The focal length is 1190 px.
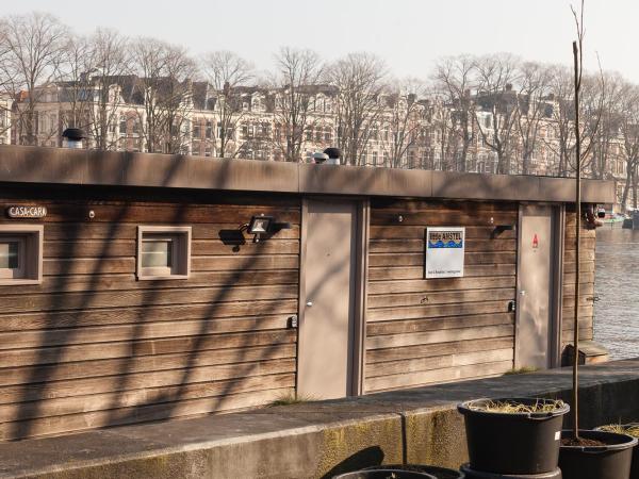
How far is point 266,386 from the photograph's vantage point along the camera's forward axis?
9.45 meters

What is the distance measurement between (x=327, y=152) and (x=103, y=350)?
366 centimetres

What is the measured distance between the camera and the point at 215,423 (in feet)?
18.2

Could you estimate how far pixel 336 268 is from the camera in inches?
395

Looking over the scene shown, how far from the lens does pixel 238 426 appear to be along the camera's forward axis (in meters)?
5.49

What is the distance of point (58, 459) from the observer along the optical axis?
4594 mm

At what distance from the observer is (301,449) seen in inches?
215

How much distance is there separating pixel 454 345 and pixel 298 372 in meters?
1.92

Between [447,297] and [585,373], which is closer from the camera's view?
[585,373]

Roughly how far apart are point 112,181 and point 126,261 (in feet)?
2.11

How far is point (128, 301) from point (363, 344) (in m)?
2.54

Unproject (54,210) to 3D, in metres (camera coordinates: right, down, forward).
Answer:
(-1.76, -0.19, 7.89)

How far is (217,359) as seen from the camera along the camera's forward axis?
902 cm

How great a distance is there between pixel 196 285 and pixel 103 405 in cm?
114

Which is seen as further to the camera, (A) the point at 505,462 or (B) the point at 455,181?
(B) the point at 455,181

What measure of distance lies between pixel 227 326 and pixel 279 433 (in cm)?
374

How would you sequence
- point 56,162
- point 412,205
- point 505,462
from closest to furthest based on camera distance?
point 505,462 → point 56,162 → point 412,205

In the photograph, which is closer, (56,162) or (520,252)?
(56,162)

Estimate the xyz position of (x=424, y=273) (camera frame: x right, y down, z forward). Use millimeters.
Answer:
(941, 301, 10664)

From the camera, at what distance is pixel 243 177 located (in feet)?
29.3

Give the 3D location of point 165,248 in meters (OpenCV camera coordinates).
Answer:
(-1.12, 0.07, 8.68)

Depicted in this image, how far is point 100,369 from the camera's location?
823 centimetres

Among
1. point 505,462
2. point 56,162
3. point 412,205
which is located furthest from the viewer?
point 412,205
